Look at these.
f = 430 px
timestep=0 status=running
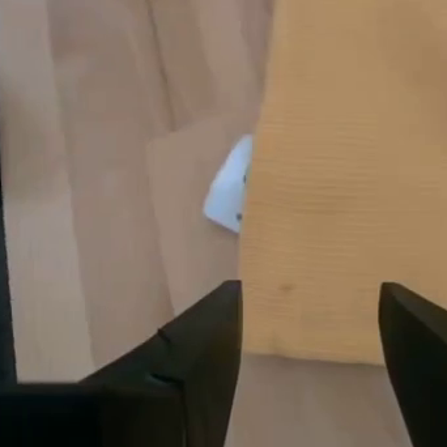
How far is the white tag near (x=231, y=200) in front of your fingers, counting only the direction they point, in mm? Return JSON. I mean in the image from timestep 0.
{"estimate_mm": 99}
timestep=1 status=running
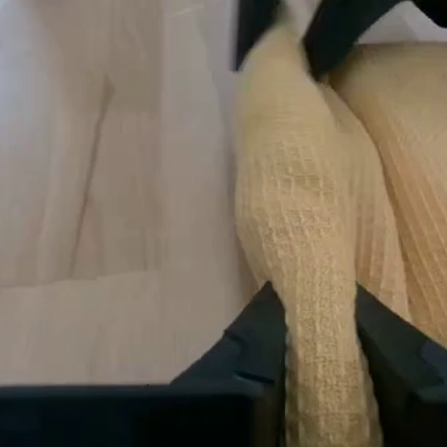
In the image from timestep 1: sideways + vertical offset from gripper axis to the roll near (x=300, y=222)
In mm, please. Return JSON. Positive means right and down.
{"right_mm": -5, "down_mm": -22}
